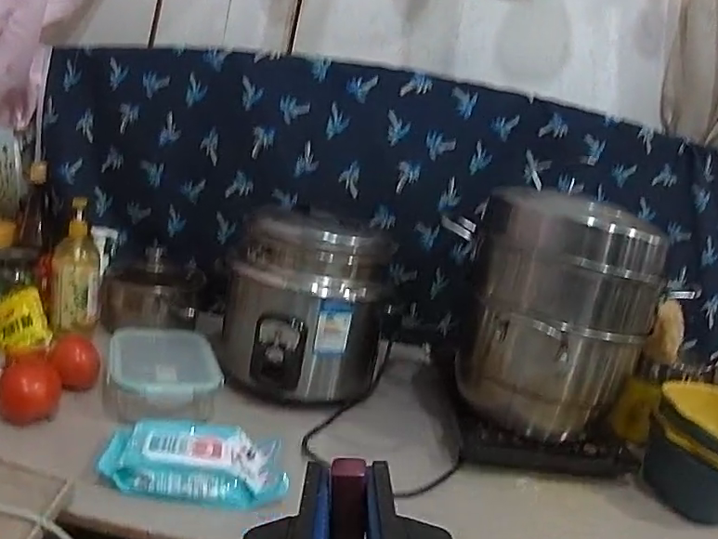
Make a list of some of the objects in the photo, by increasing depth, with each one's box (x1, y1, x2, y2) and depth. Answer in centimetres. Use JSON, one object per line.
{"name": "blue wet wipes pack", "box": [95, 420, 288, 509], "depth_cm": 57.4}
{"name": "stainless steel steamer pot", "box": [445, 188, 669, 441], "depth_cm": 67.8}
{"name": "clear plastic container", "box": [104, 328, 223, 422], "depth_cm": 69.4}
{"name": "red tomato", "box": [49, 333, 101, 390], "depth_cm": 72.0}
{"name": "silver rice cooker", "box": [217, 209, 395, 403], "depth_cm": 76.3}

